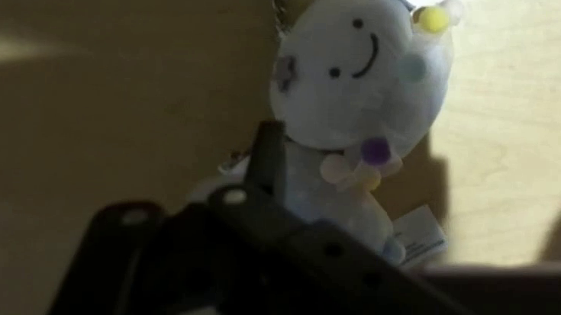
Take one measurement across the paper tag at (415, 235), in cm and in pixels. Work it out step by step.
True size: about 2.4 cm
Opposite edges: (405, 214), (427, 258)
Size in pixels = sqrt((427 - 405)^2 + (258 - 214)^2) = 49 px
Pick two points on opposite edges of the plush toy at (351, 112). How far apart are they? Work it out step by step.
True size: about 6.0 cm
Opposite edges: (270, 92), (426, 132)
Size in pixels = sqrt((426 - 270)^2 + (132 - 92)^2) = 161 px
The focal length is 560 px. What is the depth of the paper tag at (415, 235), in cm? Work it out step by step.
Distance from the camera = focal length * true size / size in pixels = 560 * 2.4 / 49 = 27.4 cm
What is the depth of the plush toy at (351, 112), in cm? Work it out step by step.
Distance from the camera = focal length * true size / size in pixels = 560 * 6.0 / 161 = 20.9 cm
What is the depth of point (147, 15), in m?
0.238
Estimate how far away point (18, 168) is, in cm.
24.0
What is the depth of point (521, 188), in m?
0.273
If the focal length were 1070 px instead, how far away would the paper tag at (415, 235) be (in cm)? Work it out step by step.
Distance from the camera = focal length * true size / size in pixels = 1070 * 2.4 / 49 = 52.4 cm
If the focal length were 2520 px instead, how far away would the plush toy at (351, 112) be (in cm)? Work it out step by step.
Distance from the camera = focal length * true size / size in pixels = 2520 * 6.0 / 161 = 93.9 cm
